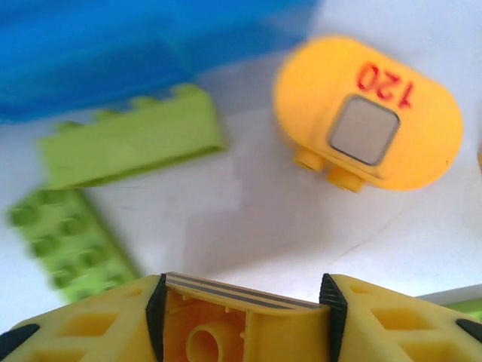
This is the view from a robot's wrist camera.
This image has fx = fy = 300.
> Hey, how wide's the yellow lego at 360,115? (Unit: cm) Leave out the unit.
6.3
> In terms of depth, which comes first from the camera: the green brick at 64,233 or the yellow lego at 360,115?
yellow lego
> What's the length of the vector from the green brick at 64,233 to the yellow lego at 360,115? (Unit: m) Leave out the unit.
0.130
